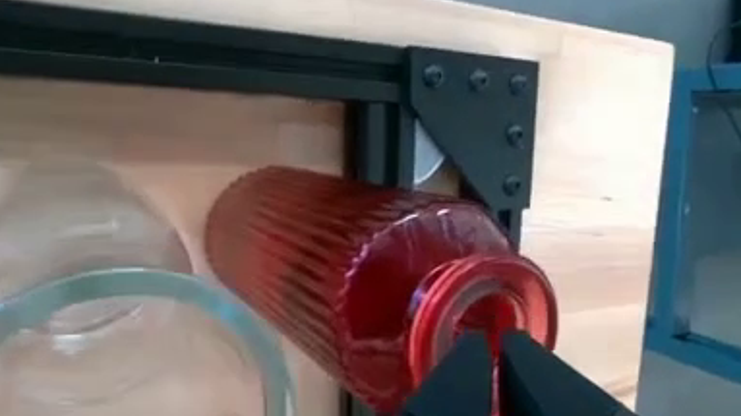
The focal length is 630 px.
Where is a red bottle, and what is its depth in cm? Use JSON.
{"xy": [376, 267], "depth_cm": 12.9}
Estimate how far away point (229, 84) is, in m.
0.20
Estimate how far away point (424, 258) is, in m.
0.13
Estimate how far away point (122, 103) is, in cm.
19.8
